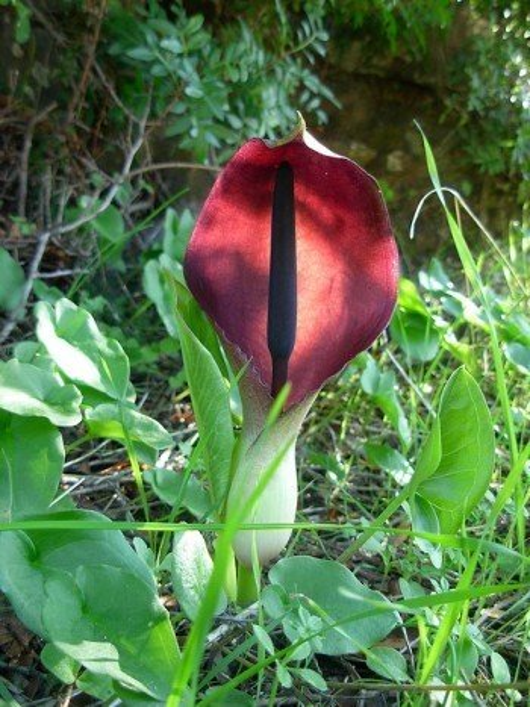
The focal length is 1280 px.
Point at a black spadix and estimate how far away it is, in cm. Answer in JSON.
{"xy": [282, 277], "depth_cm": 59.5}
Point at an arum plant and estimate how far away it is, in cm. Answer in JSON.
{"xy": [289, 302], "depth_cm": 59.8}
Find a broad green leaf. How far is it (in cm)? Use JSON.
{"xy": [209, 411], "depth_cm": 57.4}
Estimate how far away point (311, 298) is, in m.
0.609
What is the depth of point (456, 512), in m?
0.573
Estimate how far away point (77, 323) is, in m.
0.669
